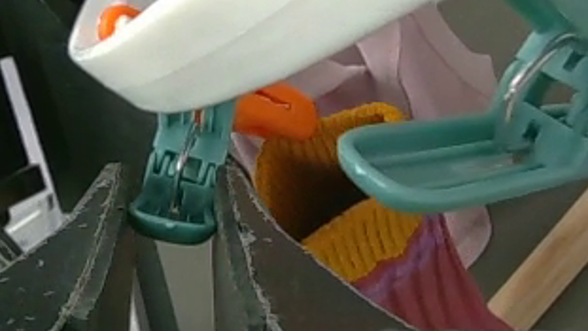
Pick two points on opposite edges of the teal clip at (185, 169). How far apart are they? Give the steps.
Real span ≈ 1.2 cm
Edge pixels: (148, 163), (215, 175)
Span in pixels = sqrt((215 - 148)^2 + (175 - 163)^2) = 68 px
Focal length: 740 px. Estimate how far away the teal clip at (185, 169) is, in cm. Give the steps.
Depth = focal length * real span / span in pixels = 740 * 1.2 / 68 = 13.1 cm
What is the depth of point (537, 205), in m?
0.53
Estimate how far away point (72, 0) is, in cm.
21.0
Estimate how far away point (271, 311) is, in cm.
7.8
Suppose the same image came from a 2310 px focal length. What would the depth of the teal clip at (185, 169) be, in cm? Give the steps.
Depth = focal length * real span / span in pixels = 2310 * 1.2 / 68 = 40.8 cm
